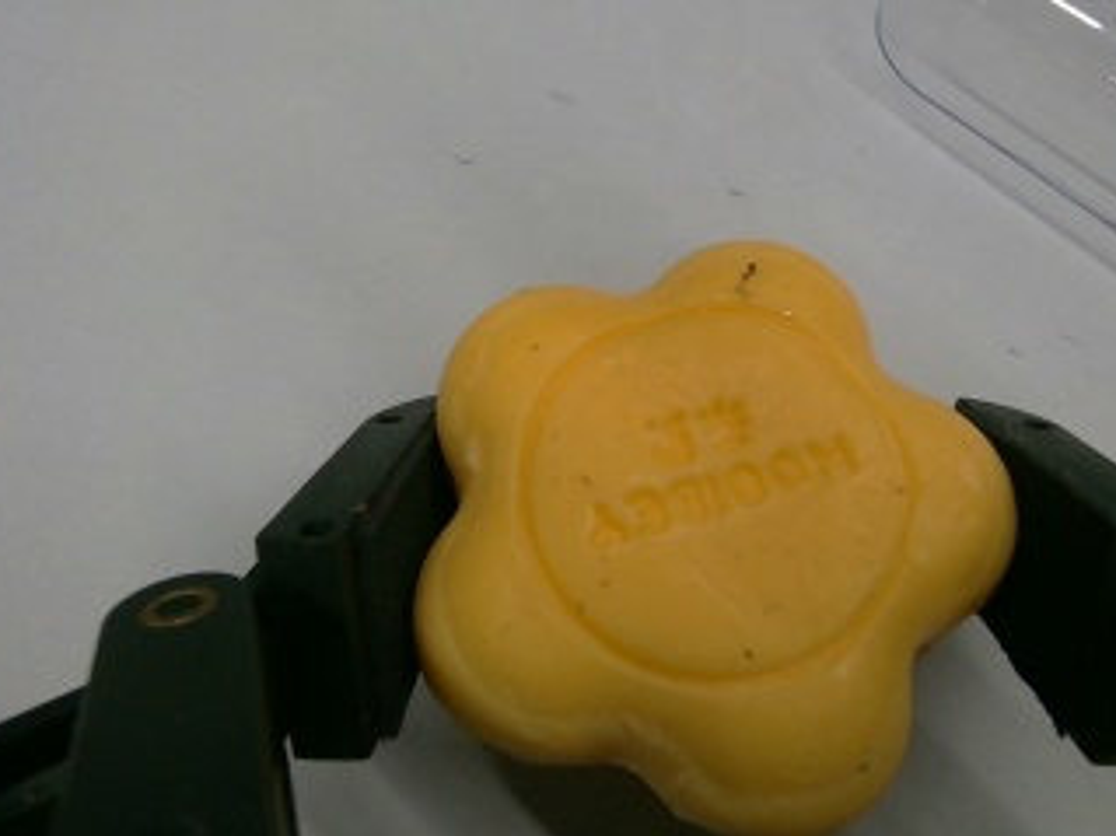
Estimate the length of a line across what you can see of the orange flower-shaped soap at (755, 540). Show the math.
True size ≈ 5.2 cm
Edges: (438, 420), (958, 618)
Apparent size = √((958 - 438)² + (618 - 420)²) = 556 px
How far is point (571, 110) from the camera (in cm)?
13.8
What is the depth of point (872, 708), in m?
0.060
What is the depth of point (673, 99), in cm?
14.0
